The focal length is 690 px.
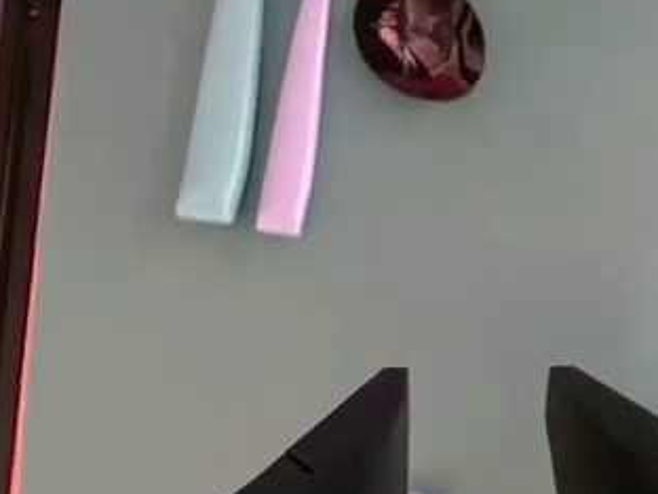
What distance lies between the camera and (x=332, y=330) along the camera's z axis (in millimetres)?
227

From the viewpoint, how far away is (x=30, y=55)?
25.4cm

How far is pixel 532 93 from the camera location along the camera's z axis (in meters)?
0.225

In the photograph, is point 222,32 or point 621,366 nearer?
point 621,366

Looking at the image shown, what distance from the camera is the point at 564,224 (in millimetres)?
218

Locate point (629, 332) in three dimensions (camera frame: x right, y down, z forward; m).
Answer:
(0.097, 0.027, 0.210)

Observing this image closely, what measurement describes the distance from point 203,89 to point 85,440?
12.1 centimetres

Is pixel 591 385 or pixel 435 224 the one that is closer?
pixel 591 385

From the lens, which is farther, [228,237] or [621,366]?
[228,237]

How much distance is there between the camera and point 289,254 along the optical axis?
0.761 feet

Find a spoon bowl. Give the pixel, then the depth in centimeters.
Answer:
(416,32), 22.6 centimeters

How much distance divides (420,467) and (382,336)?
1.72 inches

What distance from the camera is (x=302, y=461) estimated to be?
0.239 ft

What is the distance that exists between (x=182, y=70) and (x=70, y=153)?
47mm

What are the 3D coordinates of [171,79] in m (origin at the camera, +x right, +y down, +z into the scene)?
(-0.052, -0.056, 0.246)

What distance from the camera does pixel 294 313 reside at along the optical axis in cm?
22.9

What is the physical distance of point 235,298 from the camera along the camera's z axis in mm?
233

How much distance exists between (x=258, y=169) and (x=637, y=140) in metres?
0.126
